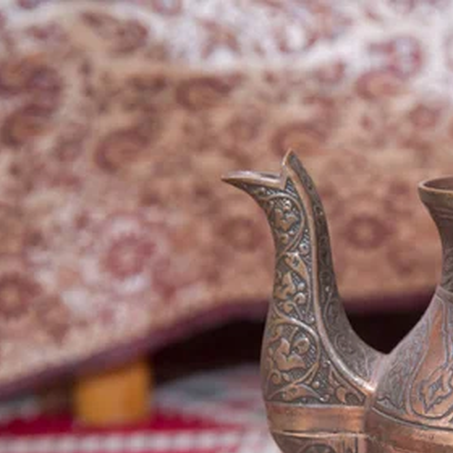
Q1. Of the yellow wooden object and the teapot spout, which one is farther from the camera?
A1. yellow wooden object

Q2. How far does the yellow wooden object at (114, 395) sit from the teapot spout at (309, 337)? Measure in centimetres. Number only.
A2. 32.9

